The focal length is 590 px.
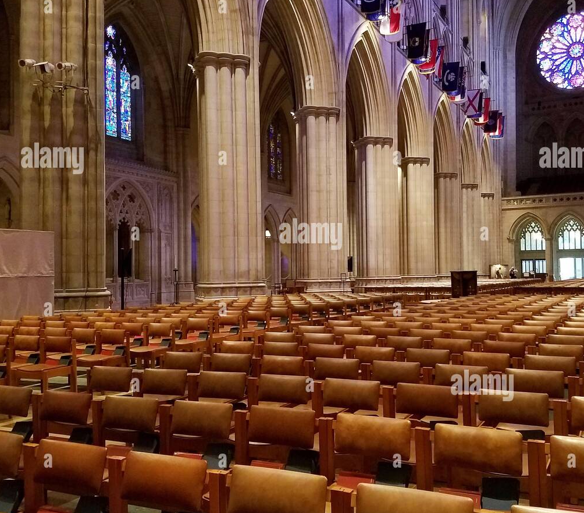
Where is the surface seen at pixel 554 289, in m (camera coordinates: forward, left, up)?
(23.37, -10.60, -1.31)

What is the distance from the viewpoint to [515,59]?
46051 millimetres

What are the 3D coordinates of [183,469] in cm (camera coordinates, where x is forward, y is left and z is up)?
(275, 50, -99)

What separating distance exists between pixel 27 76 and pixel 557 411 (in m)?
11.6

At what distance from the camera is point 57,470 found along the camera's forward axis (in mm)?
3002

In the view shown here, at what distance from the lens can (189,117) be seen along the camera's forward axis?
28885 millimetres

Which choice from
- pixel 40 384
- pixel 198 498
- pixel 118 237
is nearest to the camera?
pixel 198 498

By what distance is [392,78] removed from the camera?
2707 centimetres

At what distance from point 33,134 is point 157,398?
29.5 feet

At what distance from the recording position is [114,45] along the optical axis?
25770 mm

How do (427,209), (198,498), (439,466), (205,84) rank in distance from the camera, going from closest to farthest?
(198,498)
(439,466)
(205,84)
(427,209)

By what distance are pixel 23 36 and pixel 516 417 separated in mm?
11939

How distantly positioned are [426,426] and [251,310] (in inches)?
303

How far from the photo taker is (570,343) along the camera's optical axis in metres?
6.12

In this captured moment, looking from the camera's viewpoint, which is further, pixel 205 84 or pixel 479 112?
pixel 479 112

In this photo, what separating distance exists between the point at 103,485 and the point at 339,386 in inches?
80.8

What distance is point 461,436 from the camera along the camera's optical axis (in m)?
3.14

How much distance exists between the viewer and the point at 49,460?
3.02 metres

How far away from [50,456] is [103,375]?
2.02 metres

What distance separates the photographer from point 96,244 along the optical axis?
488 inches

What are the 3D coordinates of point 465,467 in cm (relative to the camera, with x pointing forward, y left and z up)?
(317, -95, -115)

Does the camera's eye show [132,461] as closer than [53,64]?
Yes

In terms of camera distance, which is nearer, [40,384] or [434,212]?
[40,384]
